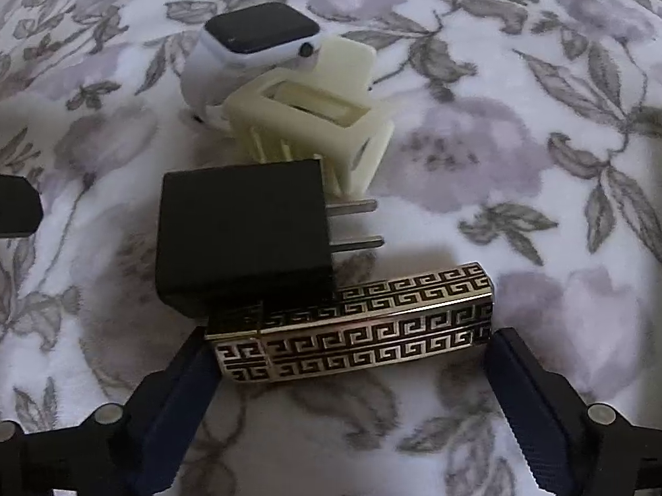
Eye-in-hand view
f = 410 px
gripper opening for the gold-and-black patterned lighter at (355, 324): 2.4 cm
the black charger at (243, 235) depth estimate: 10.9 cm
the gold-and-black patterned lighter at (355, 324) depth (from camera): 10.4 cm
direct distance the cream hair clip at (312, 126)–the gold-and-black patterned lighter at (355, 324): 6.1 cm
